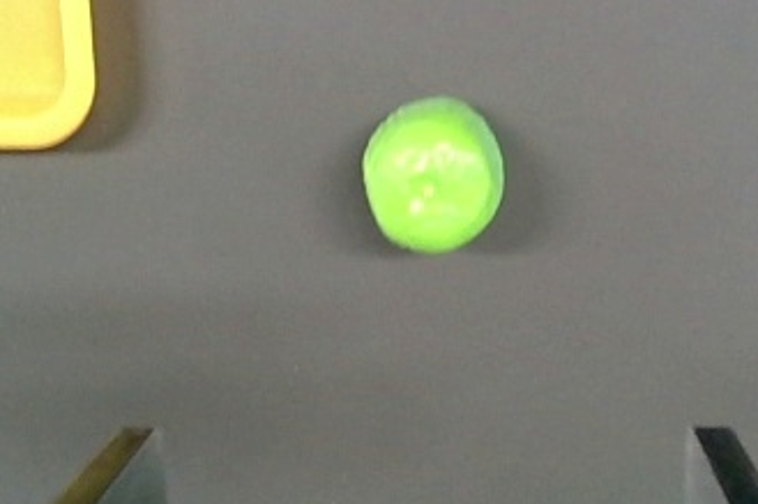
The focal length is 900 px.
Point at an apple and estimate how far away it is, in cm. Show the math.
Position in the image: (434, 176)
Opposite edges: (431, 97), (431, 254)
Span in pixels = 254 - 97 = 157 px
Physical span ≈ 7.9 cm
Distance from the camera = focal length × physical span / span in pixels = 900 × 7.9 / 157 = 45.3 cm
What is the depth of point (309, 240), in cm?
49.6
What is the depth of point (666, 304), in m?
0.503
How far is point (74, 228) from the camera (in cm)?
49.5
